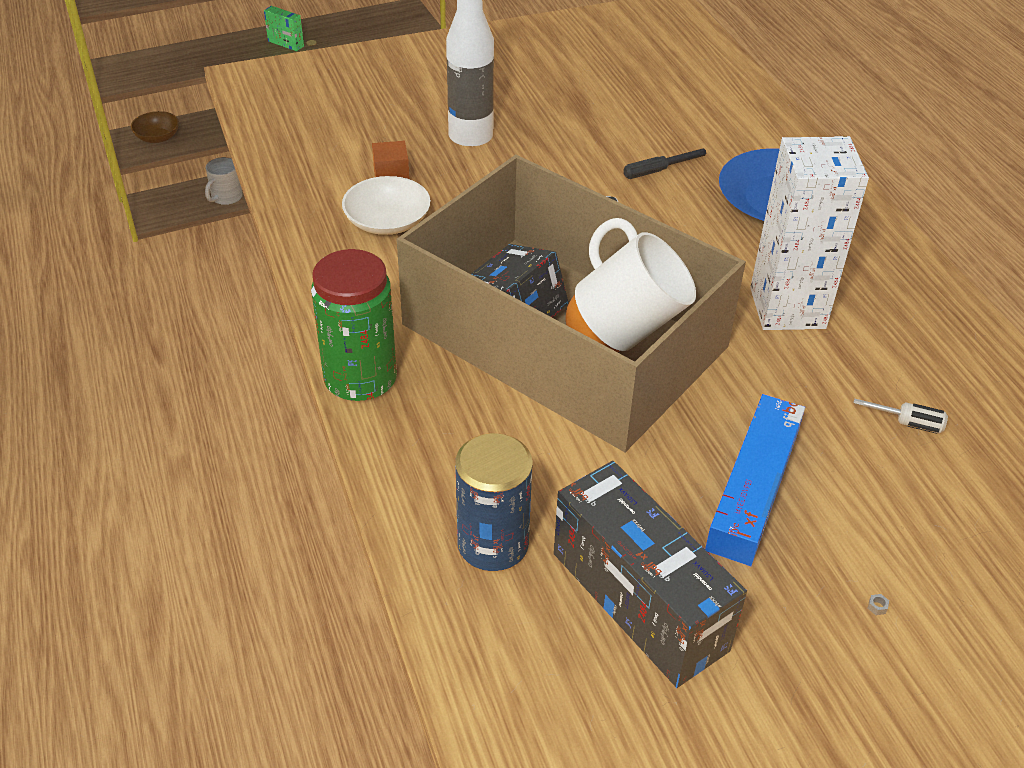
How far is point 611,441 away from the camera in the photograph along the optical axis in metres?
1.173

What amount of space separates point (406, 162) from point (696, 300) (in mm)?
423

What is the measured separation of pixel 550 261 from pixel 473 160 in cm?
32.8

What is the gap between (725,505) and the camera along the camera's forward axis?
1.076m

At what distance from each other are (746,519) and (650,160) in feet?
1.961

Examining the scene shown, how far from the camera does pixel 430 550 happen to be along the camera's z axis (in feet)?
3.542

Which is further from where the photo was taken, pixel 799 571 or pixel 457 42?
pixel 457 42

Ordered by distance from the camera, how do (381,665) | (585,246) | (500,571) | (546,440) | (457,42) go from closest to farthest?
(500,571), (546,440), (585,246), (457,42), (381,665)

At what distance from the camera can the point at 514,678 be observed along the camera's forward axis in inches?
38.87

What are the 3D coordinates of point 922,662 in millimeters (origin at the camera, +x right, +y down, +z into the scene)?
(353, 240, 1005)

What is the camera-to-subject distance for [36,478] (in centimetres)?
222.0

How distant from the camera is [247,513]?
216.9 cm

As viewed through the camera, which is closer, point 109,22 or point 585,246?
point 585,246

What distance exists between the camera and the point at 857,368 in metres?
1.260

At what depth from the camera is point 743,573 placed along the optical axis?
106.8cm

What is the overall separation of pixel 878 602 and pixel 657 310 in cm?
33.4

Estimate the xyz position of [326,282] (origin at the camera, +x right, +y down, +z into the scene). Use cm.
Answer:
(-17.8, -9.7, 111.9)

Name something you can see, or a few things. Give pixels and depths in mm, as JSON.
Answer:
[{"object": "cube", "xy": [390, 159], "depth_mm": 1448}]
